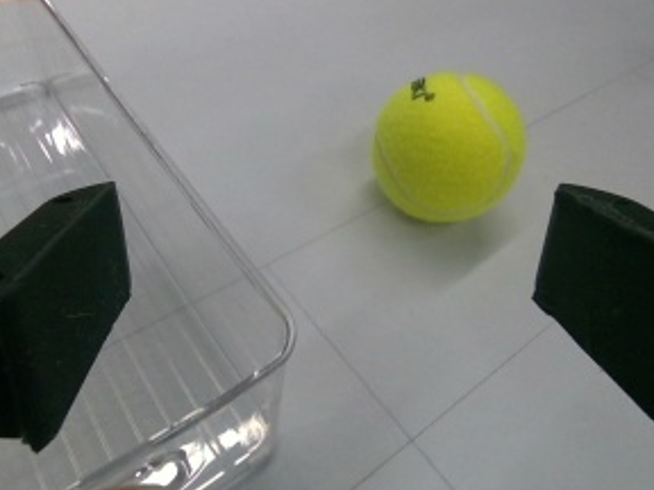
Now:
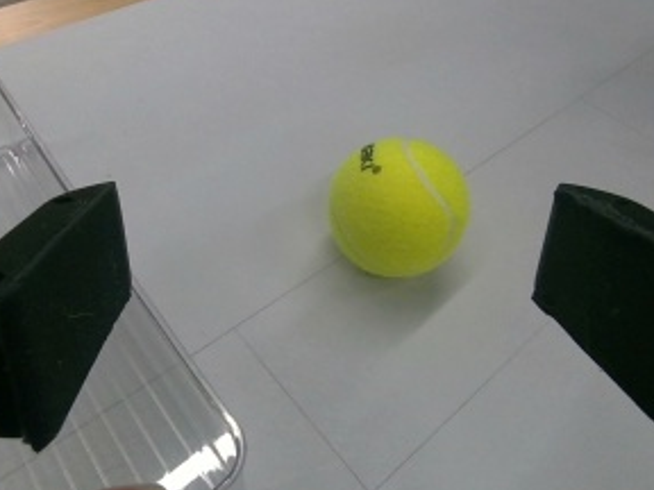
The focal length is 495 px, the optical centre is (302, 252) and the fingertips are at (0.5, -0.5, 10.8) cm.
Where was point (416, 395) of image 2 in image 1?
[463, 343]
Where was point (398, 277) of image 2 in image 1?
[444, 222]
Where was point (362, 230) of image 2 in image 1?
[411, 161]
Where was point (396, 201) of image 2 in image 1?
[451, 129]
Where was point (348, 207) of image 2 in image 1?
[396, 137]
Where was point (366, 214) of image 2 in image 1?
[417, 142]
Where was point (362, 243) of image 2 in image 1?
[409, 177]
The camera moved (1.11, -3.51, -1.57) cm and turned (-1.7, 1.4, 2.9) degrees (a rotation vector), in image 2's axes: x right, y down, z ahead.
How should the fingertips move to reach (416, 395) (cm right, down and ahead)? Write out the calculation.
In image 1: (463, 343)
Lens distortion: small
Corrected for the turn = (463, 343) rotated by (1.7, -1.4, -2.9) degrees = (453, 319)
Shift in y = 319 - 395 = -76 px
Pixels from centre = 319 - 252 = 67 px
Depth = (focal length · move down - pixels from centre · move ahead) / shift = (495 · (-3.51) - 67 · (-1.57)) / (-76) = (-1737.45 - (-105.19)) / (-76) = -1632.26 / (-76) = 21.5 cm
Right of the camera = (x - centre x) · depth / focal length = (416 - 302) · 21.5 / 495 = 5.0 cm
Down from the camera = (y - centre y) · depth / focal length = (395 - 252) · 21.5 / 495 = 6.2 cm
Offset = (right, down, depth) - fingertips = (5.0, 6.2, 21.5) - (0.5, -0.5, 10.8) = (4.5, 6.7, 10.7) cm
Is that point where the fingertips would close? no
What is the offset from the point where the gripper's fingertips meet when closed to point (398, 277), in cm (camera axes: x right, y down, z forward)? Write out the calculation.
In image 1: (444, 222)
Lens distortion: small
Corrected for the turn = (444, 222) rotated by (1.7, -1.4, -2.9) degrees = (429, 201)
Shift in y = 201 - 277 = -76 px
Pixels from centre = 201 - 252 = -51 px
Depth = (focal length · move down - pixels from centre · move ahead) / shift = (495 · (-3.51) - (-51) · (-1.57)) / (-76) = (-1737.45 - 80.07) / (-76) = -1817.52 / (-76) = 23.9 cm
Right of the camera = (x - centre x) · depth / focal length = (398 - 302) · 23.9 / 495 = 4.6 cm
Down from the camera = (y - centre y) · depth / focal length = (277 - 252) · 23.9 / 495 = 1.2 cm
Offset = (right, down, depth) - fingertips = (4.6, 1.2, 23.9) - (0.5, -0.5, 10.8) = (4.1, 1.7, 13.1) cm
Is that point where the fingertips would close? no
